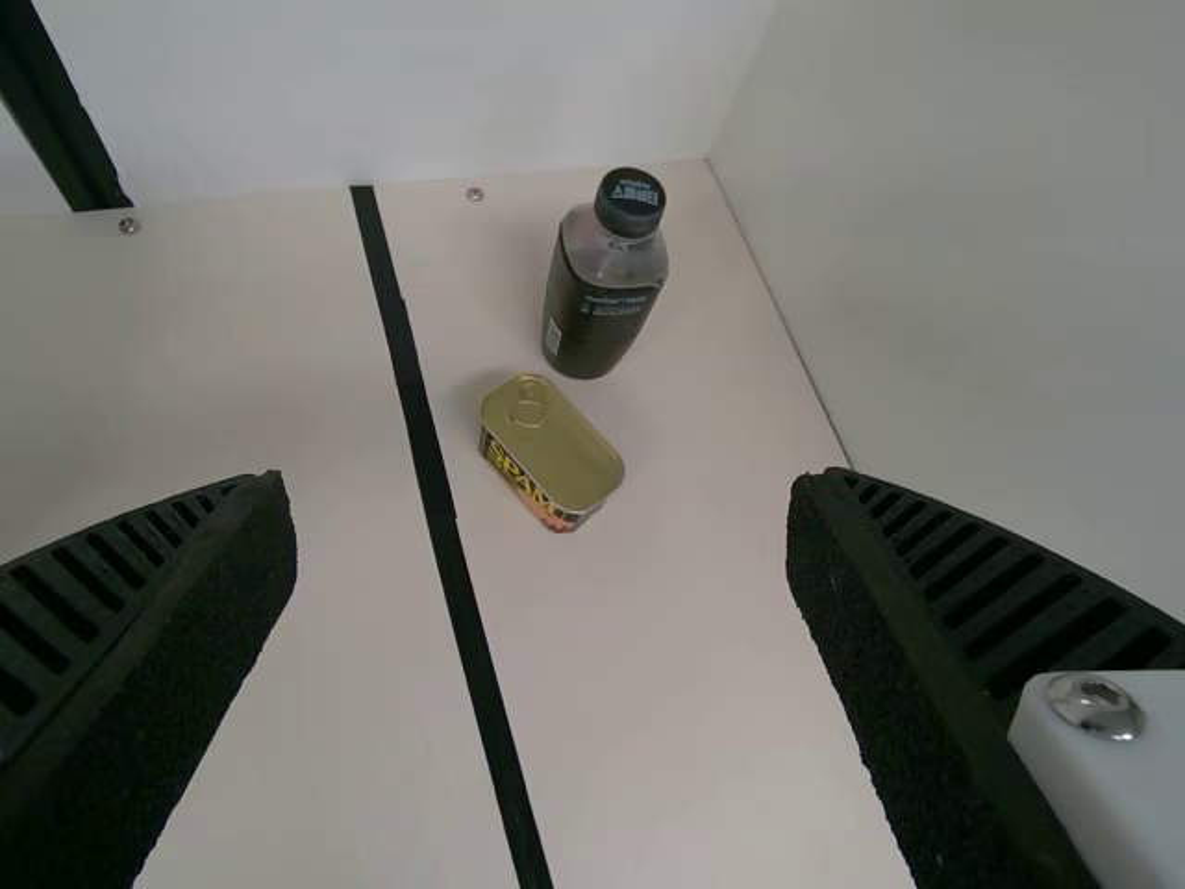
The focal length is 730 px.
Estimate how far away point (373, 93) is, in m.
0.515
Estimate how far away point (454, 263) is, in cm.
57.1
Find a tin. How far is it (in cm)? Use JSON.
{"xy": [550, 450], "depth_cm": 46.4}
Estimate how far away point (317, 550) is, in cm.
45.3
